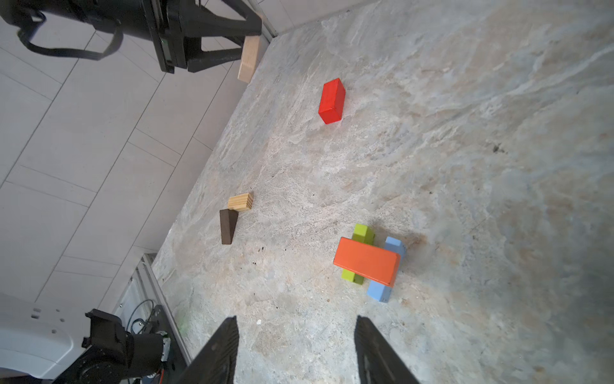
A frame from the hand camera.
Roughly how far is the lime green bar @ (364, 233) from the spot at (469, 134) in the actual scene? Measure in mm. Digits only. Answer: 157
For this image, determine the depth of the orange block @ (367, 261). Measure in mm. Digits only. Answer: 212
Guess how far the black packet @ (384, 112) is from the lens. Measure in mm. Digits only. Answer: Can't see any black packet
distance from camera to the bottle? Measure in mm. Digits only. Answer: Not visible
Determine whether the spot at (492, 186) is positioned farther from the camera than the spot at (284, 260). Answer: No
